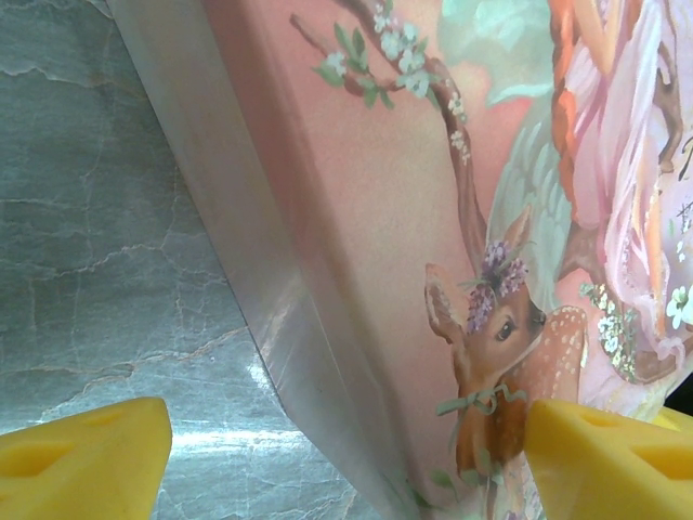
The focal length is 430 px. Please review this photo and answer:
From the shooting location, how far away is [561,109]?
0.082 meters

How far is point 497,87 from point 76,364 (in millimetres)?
127

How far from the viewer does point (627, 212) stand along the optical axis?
3.99 inches

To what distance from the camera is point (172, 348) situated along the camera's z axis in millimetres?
134

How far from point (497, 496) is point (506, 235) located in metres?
0.055

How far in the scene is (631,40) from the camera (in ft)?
0.300

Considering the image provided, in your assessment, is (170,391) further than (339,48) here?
Yes

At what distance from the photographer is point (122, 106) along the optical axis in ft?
0.381

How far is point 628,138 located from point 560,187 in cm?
2.8

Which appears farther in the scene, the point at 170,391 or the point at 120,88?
the point at 170,391

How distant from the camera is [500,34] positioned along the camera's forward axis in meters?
0.071

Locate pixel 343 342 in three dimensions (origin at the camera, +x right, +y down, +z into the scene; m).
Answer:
(0.000, 0.015, 0.076)

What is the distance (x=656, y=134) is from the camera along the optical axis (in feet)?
0.340

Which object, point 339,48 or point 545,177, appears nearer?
point 339,48

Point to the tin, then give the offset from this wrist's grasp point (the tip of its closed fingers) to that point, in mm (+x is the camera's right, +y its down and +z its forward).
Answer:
(434,218), offset (14, -42, -23)

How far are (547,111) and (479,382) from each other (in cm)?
5.3

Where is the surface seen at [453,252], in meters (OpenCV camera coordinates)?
(0.019, -0.001, 0.073)

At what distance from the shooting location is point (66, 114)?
0.110m
